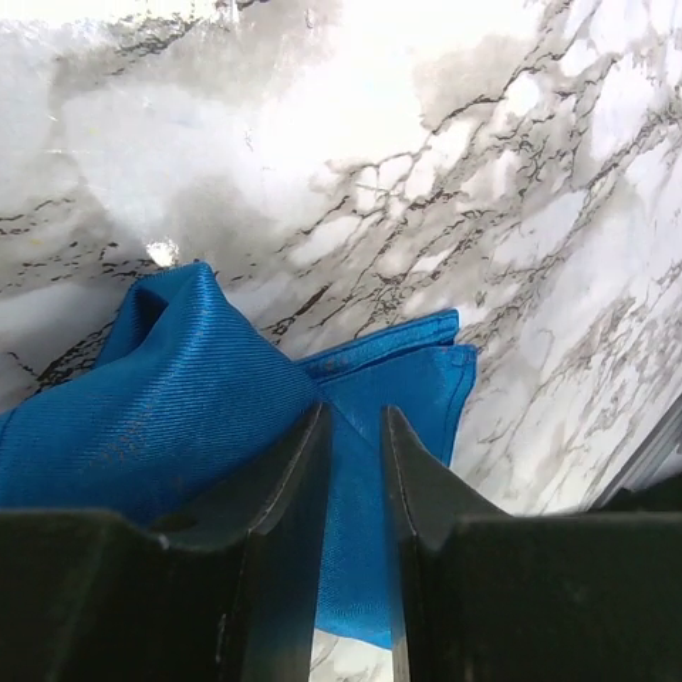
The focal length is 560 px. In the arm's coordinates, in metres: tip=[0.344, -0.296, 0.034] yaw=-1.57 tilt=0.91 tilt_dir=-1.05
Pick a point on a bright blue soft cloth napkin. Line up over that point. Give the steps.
Bright blue soft cloth napkin: at (185, 397)
Spot straight below the gripper: (316, 398)
Gap right in the image ≈ -0.046 m
Gap up in the image ≈ 0.029 m
Image right, in the arm's axes = (cos(yaw), sin(yaw)) = (cos(-1.57), sin(-1.57)) = (0.001, -1.000)
Image up, in the arm's axes = (-sin(yaw), cos(yaw)) = (1.000, 0.001)
Move = gap right × image right + gap up × image up = -0.046 × (0.001, -1.000) + 0.029 × (1.000, 0.001) = (0.029, 0.046) m
Goal = tip + move = (0.344, -0.296) + (0.029, 0.046) = (0.373, -0.250) m
Distance to move = √(0.029² + 0.046²) = 0.054 m
Already lined up (within 0.02 m)? 0.054 ≥ 0.02, so no
